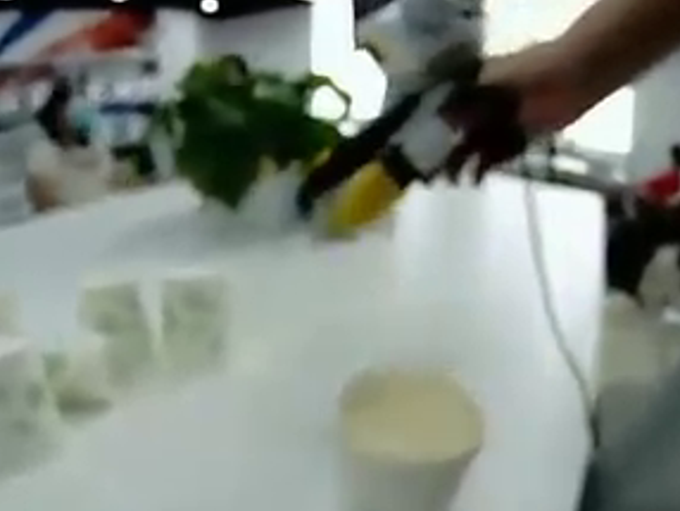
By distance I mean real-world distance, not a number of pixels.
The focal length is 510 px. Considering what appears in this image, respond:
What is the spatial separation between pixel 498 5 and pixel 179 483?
19.067ft

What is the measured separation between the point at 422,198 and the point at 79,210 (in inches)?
33.83

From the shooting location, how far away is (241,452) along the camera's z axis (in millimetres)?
315

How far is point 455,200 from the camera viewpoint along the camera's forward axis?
128.2 cm

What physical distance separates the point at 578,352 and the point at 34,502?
50.8 centimetres

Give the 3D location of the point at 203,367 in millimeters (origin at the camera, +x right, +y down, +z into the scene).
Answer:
(-117, 95, 418)

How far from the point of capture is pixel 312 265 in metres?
0.71

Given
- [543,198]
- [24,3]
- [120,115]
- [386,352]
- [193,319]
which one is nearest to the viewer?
[193,319]

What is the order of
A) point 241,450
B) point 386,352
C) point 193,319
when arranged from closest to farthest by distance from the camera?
1. point 241,450
2. point 193,319
3. point 386,352

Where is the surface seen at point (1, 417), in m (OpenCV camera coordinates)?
(-0.217, 0.098, 0.261)

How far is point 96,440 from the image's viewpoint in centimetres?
31.1

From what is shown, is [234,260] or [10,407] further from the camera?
[234,260]

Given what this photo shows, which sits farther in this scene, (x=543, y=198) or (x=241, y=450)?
(x=543, y=198)

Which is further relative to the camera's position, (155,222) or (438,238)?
(155,222)

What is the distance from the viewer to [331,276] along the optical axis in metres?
0.66

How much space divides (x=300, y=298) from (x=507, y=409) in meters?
0.29

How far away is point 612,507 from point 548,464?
60mm

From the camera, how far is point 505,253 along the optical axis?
83.0cm

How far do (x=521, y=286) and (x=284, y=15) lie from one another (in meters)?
5.76

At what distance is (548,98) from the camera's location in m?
0.34

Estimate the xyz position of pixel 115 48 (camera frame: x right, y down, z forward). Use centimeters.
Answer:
(-238.9, -247.5, 505.0)

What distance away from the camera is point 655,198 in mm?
2957

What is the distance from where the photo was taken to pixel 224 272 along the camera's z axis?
0.67 meters
